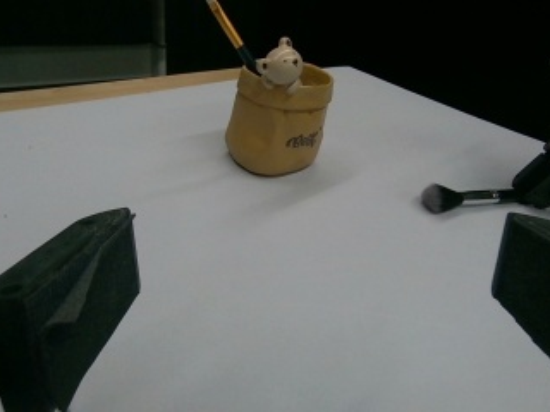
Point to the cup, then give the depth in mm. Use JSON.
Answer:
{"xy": [277, 121], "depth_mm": 286}

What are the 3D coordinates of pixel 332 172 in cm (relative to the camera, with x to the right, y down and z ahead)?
(5.3, -3.1, 34.3)

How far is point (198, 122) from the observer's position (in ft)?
1.263

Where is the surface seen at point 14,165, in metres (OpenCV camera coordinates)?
(-0.191, -0.030, 0.273)

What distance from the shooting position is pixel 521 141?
493 millimetres

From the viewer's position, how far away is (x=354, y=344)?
0.637 ft

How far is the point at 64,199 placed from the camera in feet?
0.825

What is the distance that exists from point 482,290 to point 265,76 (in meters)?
0.208

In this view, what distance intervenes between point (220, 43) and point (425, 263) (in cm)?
187.7

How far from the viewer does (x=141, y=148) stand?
32.4 cm

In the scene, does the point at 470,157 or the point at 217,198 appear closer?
the point at 217,198

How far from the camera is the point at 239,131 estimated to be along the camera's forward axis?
0.998ft

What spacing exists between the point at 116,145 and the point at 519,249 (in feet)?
1.029

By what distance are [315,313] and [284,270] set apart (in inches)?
1.38

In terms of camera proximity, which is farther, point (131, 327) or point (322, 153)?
point (322, 153)

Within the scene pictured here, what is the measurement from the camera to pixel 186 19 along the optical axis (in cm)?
171.6

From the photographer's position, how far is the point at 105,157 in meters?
0.304

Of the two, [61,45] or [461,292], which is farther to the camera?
[61,45]
